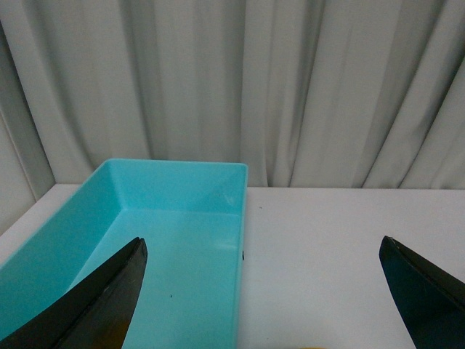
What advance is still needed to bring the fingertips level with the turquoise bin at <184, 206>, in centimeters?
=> 35.6cm.
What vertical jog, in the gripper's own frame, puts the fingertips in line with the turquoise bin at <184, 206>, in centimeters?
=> Down: 24.0cm.
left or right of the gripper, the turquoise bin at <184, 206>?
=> Left.
